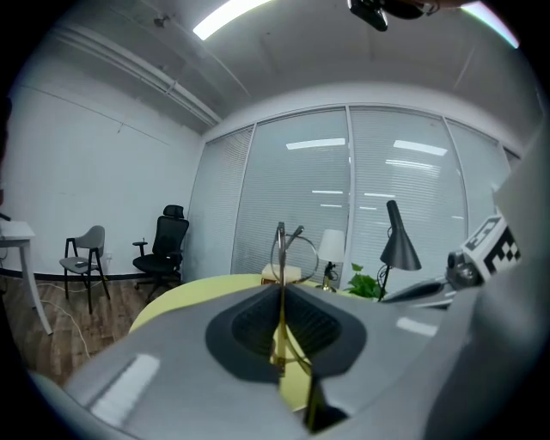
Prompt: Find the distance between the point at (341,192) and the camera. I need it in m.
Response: 0.952

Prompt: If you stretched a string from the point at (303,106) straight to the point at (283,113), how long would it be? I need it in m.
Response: 0.259

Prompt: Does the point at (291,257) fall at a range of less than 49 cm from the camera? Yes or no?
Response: No.

